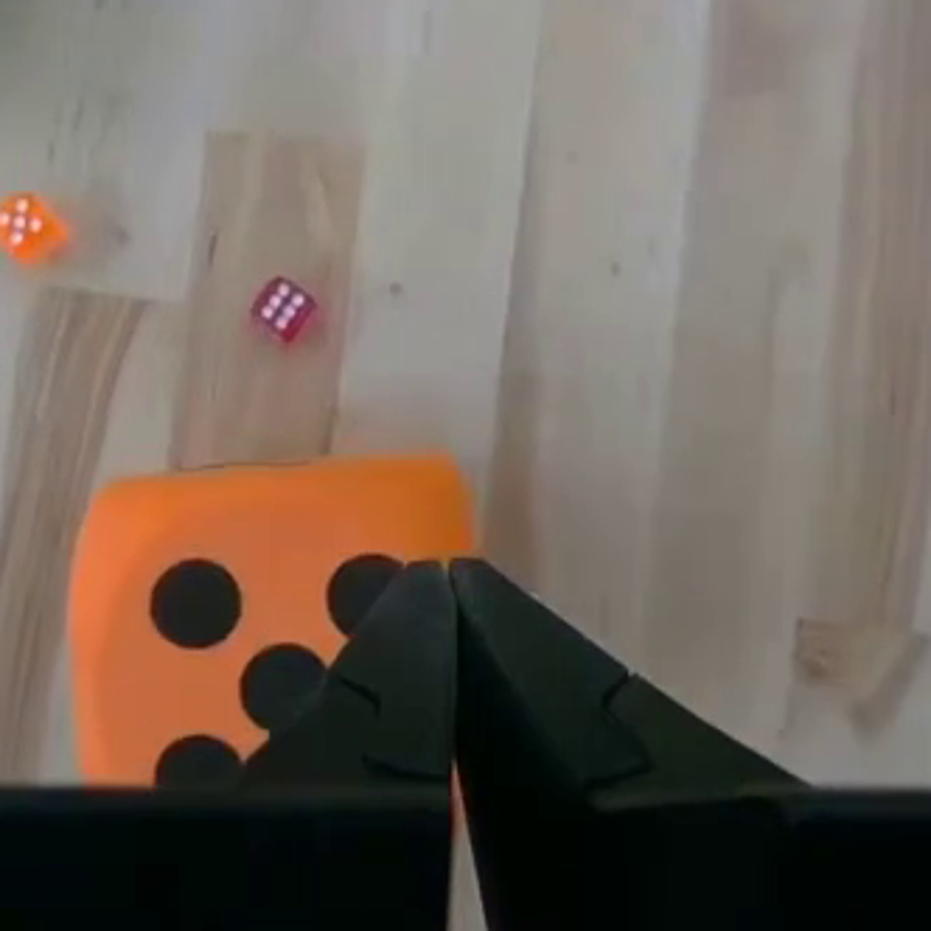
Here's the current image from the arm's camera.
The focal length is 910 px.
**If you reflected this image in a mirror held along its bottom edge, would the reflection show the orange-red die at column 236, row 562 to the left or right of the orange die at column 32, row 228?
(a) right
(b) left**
(a) right

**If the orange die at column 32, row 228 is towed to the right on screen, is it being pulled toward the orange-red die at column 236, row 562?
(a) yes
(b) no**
(a) yes

